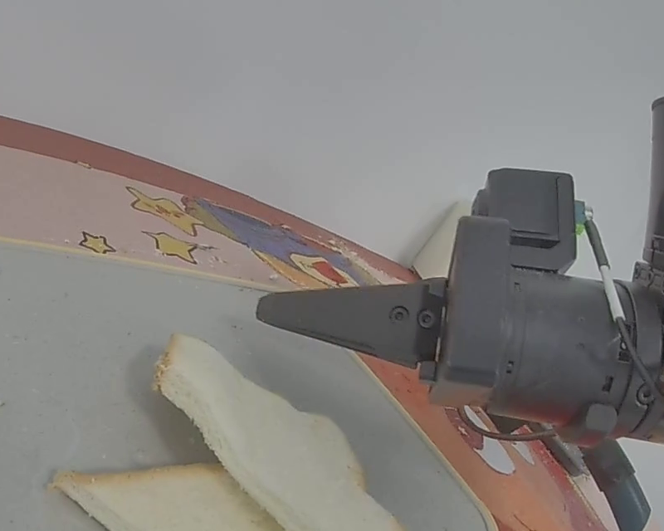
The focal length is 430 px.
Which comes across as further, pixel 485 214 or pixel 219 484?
pixel 485 214

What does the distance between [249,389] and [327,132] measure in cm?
49.5

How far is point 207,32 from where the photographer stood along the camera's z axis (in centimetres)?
42.2

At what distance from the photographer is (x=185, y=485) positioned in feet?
0.294

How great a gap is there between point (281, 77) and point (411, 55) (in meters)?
0.193

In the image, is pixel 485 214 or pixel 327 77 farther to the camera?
pixel 327 77

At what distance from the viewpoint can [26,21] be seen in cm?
31.2

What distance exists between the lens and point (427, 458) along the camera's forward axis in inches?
8.36

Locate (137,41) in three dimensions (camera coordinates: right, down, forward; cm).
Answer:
(-17.0, -22.6, 38.4)

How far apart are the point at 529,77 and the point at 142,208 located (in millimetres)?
708

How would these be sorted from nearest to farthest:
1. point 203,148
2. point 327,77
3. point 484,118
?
point 203,148, point 327,77, point 484,118

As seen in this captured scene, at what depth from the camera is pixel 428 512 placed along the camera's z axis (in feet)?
0.555

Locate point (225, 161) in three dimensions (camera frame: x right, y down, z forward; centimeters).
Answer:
(-11.8, -12.5, 50.4)

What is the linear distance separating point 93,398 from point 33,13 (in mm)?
382

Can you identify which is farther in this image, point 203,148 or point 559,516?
point 203,148

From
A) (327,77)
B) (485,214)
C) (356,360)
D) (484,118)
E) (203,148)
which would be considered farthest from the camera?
(484,118)

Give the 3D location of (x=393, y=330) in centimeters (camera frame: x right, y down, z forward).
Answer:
(2.4, 2.4, 16.9)

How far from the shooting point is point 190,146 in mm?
470

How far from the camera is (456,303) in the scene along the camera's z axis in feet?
0.432

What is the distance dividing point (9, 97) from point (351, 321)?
380 mm

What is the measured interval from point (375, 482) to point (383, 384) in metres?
0.101

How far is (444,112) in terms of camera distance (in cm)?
67.0

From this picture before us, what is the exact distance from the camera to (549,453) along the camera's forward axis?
1.292 feet
